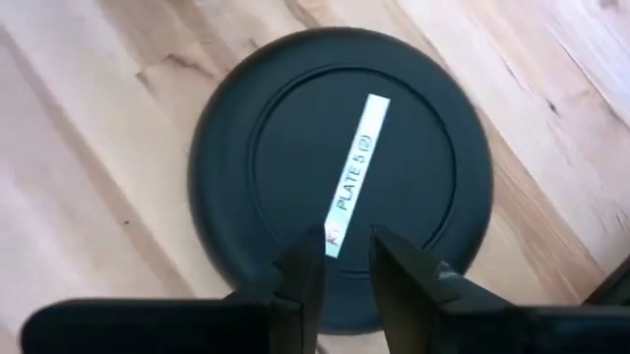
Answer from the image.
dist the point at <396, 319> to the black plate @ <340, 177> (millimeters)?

104 millimeters

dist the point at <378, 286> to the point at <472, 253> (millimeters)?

114 millimeters

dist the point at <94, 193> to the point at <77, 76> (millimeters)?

74 millimeters

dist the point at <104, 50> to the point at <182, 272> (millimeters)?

146 millimeters

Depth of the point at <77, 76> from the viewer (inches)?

7.6 inches

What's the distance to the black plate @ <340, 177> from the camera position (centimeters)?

17.6 centimeters

